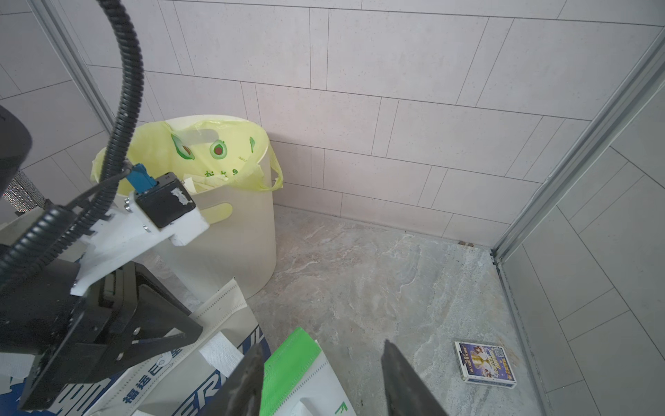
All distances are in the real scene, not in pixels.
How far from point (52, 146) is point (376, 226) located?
2.916 ft

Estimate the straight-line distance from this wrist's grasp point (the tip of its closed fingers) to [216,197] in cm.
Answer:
28.3

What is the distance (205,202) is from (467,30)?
515 mm

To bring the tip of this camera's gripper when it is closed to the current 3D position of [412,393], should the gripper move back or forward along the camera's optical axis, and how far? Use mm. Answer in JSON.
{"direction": "back", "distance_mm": 28}

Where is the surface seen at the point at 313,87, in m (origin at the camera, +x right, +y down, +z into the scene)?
(-0.020, -0.275, 0.519)

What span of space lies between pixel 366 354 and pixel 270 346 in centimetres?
19.2

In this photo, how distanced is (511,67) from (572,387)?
0.51 meters

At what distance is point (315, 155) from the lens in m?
0.62

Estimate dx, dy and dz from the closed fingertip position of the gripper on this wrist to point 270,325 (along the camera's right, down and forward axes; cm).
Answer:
(-11.1, 15.6, 39.9)

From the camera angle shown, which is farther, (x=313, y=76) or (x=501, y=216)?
(x=501, y=216)

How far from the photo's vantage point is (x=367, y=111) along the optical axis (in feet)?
1.73

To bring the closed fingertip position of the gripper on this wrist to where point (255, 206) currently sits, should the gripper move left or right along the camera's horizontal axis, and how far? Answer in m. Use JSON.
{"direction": "left", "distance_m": 0.114}

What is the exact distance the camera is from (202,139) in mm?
495

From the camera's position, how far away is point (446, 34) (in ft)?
1.37

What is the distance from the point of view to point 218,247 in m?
0.39

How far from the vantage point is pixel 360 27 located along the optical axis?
43.6cm

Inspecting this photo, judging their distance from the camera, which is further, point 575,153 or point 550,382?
point 575,153

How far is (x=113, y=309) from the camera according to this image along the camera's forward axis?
0.17 m

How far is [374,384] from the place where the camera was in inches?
16.60

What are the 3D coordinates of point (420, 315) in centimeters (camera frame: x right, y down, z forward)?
(21.6, 19.4, 51.1)

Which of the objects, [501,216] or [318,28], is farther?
[501,216]

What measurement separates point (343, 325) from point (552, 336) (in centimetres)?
37.1

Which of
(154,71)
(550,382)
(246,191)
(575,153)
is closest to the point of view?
(246,191)

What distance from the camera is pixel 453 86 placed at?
0.47 meters

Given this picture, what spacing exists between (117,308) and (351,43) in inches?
20.44

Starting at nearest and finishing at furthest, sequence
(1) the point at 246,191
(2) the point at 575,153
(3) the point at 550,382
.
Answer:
(1) the point at 246,191
(3) the point at 550,382
(2) the point at 575,153

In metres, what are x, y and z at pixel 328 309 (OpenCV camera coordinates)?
(0.013, 0.185, 0.520)
